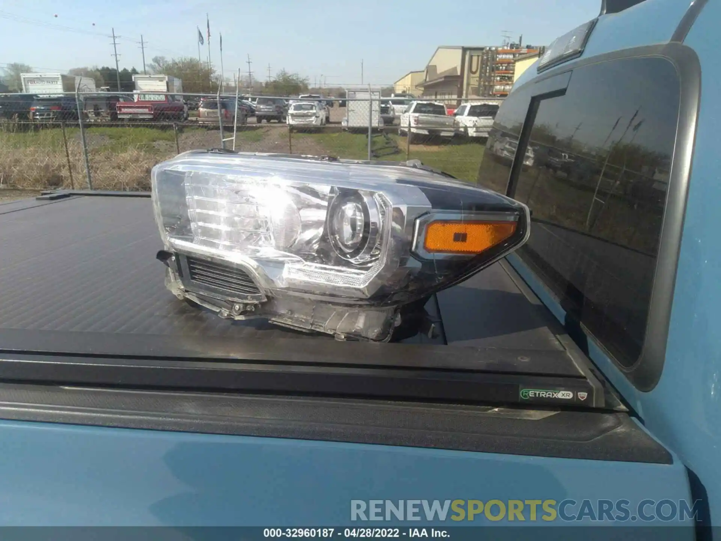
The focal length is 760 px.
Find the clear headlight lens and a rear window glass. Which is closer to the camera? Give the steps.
Clear headlight lens: pixel (322, 237), depth ≈ 97.1 cm
Rear window glass: pixel (595, 189), depth ≈ 111.6 cm
Compare the depths: 97.1 < 111.6
Closer: clear headlight lens
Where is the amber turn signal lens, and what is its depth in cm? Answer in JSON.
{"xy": [466, 236], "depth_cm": 95.6}
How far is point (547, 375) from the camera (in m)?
0.953
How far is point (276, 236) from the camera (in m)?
0.986
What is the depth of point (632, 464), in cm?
83.7
